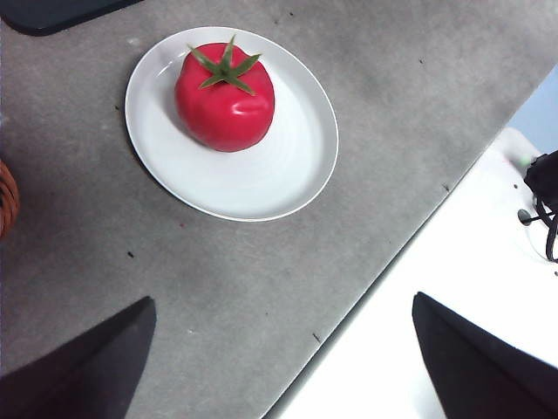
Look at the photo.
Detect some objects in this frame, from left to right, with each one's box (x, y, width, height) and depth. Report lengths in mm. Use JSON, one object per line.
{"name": "brown wicker basket", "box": [0, 161, 20, 77], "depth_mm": 223}
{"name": "white plate", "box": [126, 27, 212, 194], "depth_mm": 356}
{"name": "red tomato", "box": [174, 38, 101, 114], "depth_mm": 296}

